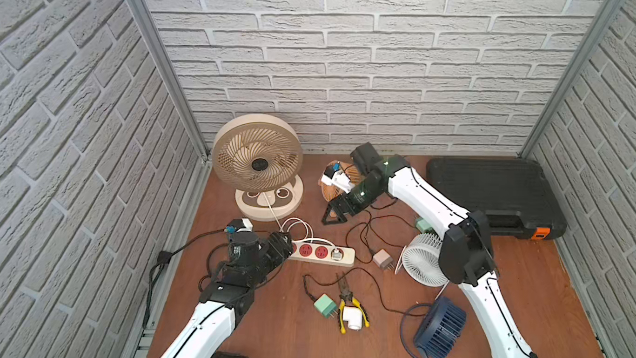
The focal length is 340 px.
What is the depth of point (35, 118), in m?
0.58
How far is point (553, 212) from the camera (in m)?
0.98
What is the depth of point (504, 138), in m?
1.22
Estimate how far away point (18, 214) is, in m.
0.56
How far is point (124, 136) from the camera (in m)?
0.83
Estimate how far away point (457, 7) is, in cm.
87.3
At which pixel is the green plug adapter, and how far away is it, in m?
(324, 304), 0.858 m
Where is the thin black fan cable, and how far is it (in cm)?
(314, 299), 87.8 cm
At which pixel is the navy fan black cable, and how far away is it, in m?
(421, 303), 0.886 m
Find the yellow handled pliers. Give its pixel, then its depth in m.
(345, 297), 0.885 m
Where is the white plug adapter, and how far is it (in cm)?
(353, 315), 84.2 cm
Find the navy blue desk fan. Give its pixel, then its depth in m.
(439, 328), 0.720 m
